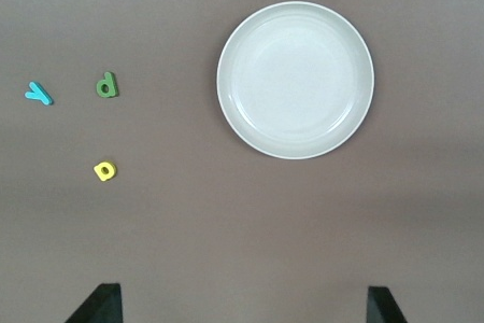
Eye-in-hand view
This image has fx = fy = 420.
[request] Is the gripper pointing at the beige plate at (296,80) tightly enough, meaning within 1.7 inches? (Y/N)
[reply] N
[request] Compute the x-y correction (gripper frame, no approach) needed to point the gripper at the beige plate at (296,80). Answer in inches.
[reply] Right 1.6 inches; up 3.8 inches
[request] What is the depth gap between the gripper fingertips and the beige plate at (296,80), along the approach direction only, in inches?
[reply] About 15.5 inches
